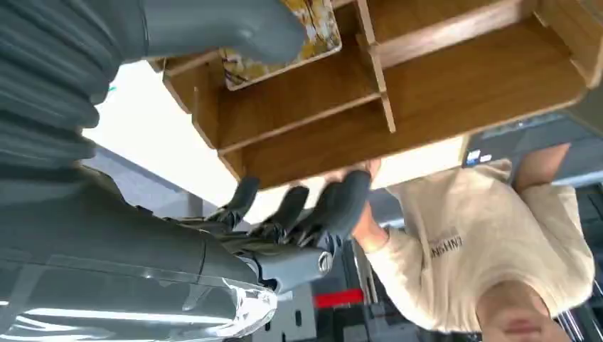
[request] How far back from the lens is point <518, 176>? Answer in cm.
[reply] 89.5 centimeters, roughly.
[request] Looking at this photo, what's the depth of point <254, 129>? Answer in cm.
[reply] Roughly 19.7 centimeters.
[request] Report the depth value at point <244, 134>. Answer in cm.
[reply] That's 19.8 centimeters.
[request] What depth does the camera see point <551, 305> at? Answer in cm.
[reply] It's 67.8 centimeters away.
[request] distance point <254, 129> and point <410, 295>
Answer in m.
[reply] It's about 0.700 meters.
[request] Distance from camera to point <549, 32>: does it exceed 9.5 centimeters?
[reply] Yes
